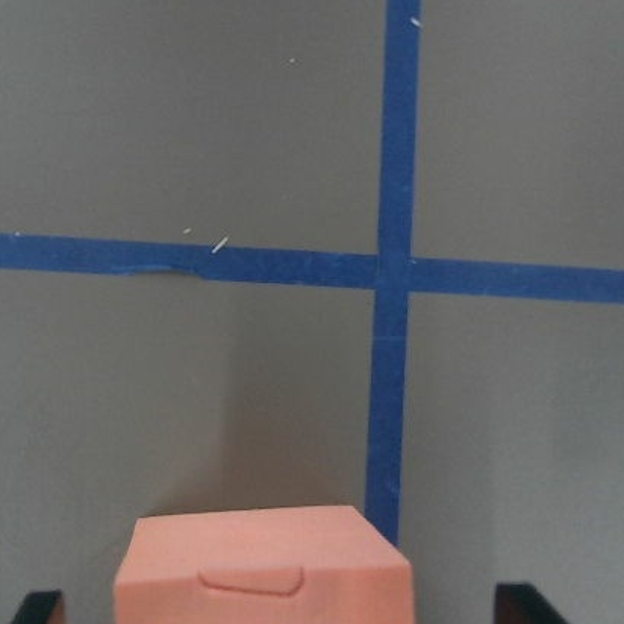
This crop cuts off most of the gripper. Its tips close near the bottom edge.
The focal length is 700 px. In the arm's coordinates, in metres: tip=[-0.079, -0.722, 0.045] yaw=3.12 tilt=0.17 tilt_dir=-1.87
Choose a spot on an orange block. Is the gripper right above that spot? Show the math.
Orange block: at (277, 609)
Where the gripper would land: (274, 603)
Gap right in the image ≈ -0.001 m
Gap up in the image ≈ 0.005 m
Image right, in the arm's axes = (cos(yaw), sin(yaw)) = (cos(3.12), sin(3.12)) = (-1.000, 0.022)
Image up, in the arm's axes = (-sin(yaw), cos(yaw)) = (-0.022, -1.000)
Move = gap right * image right + gap up * image up = -0.001 * (-1.000, 0.022) + 0.005 * (-0.022, -1.000) = (0.001, -0.005) m
Target = tip + move = (-0.079, -0.722) + (0.001, -0.005) = (-0.078, -0.727) m
Length of the move = sqrt(0.001^2 + (-0.005)^2) = 0.005 m
Lined up (within 0.02 m)? 0.005 < 0.02, so yes
